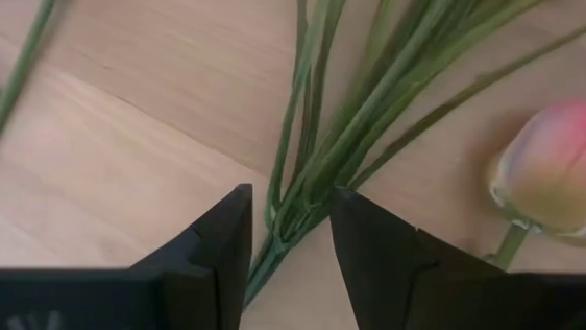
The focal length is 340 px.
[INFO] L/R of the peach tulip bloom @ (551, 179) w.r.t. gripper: Right
